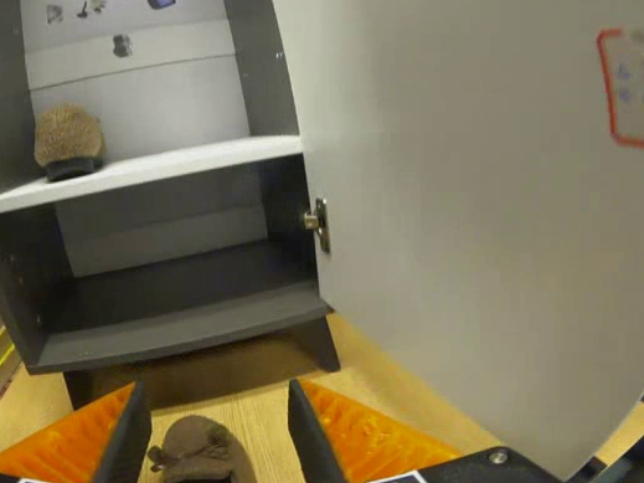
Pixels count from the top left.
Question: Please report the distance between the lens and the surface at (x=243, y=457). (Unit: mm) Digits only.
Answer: 327

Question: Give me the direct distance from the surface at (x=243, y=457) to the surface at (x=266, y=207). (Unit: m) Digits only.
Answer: 0.411

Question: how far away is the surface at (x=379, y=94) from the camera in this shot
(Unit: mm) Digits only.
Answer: 255

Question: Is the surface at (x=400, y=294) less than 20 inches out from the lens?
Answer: Yes.

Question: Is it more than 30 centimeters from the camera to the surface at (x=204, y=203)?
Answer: Yes.

